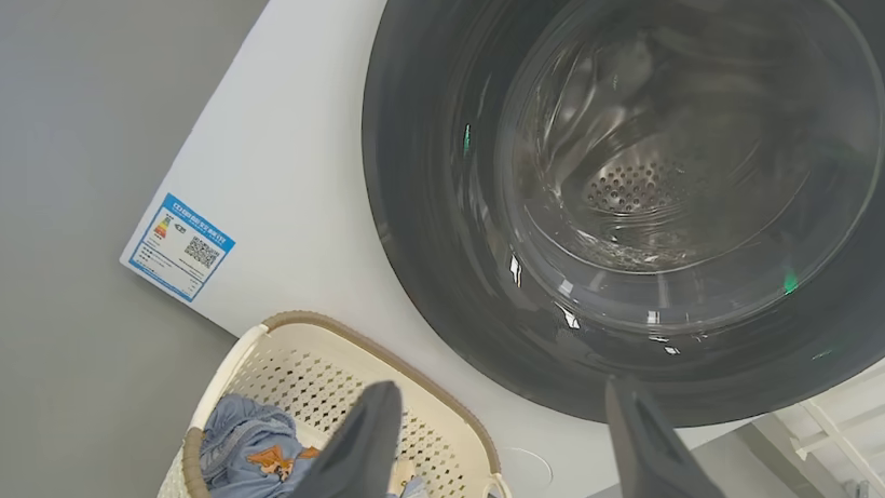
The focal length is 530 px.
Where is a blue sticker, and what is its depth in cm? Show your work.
Position in the image: (185, 247)
Endpoints: (147, 227), (214, 271)
Span in pixels = √((214 − 147)² + (271 − 227)²) = 80 px
Physical span ≈ 6.8 cm
Depth = focal length × physical span ÷ span in pixels = 530 × 6.8 ÷ 80 = 45.0 cm
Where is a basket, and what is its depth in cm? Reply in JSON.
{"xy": [299, 363], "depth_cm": 51.9}
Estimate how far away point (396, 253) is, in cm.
42.7
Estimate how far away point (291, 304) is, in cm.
50.8
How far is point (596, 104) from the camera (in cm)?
41.2
